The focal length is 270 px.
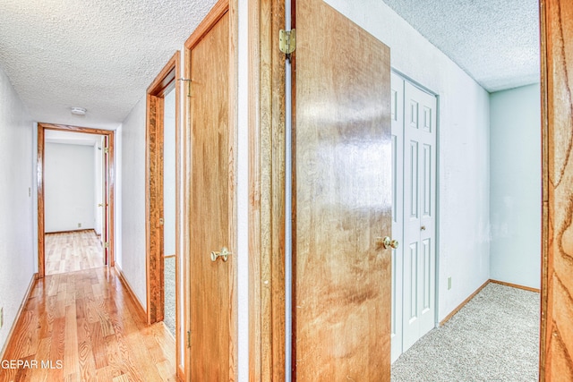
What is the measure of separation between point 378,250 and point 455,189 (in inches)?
54.0

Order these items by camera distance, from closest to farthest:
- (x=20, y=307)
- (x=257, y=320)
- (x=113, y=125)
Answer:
(x=257, y=320), (x=20, y=307), (x=113, y=125)

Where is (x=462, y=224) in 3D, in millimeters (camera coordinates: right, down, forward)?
(1463, 283, 2248)

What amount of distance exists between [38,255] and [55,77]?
2625 mm

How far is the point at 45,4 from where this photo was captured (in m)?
1.24

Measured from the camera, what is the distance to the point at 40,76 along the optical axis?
2059mm

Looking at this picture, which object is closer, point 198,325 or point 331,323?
point 331,323

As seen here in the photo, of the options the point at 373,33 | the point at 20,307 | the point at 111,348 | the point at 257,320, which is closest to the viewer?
the point at 257,320

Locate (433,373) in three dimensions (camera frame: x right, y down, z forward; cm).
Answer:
(92, 114, 169)

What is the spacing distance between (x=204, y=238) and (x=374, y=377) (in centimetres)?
103

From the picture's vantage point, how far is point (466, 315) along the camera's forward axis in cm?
218

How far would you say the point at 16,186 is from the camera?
7.90 feet

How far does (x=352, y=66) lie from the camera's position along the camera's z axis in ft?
3.64

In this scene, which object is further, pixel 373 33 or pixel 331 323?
pixel 373 33

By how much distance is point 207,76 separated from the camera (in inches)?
53.4

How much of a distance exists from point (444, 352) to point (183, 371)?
172 cm

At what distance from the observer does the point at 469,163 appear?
7.05 ft

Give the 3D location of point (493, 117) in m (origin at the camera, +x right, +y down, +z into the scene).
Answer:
(1.33, -0.47, 1.73)

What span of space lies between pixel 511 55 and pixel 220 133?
6.57 ft

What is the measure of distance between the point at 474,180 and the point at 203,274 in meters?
2.03

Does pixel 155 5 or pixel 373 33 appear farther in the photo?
pixel 373 33

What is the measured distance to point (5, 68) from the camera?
6.22ft

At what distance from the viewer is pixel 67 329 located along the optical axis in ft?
7.43
